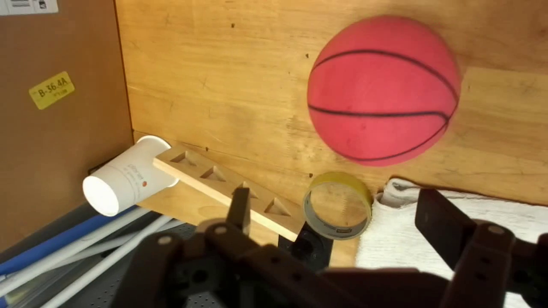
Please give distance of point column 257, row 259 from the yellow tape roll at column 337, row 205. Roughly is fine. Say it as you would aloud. Twelve inches
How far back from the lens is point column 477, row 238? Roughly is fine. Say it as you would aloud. Four inches
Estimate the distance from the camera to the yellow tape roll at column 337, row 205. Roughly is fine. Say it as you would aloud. Fifteen inches
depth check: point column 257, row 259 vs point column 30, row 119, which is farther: Point column 30, row 119
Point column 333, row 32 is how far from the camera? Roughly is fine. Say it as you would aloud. Twelve inches
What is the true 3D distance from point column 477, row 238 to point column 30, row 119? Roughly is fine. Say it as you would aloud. Sixteen inches
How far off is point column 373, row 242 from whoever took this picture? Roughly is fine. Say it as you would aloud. Fifteen inches
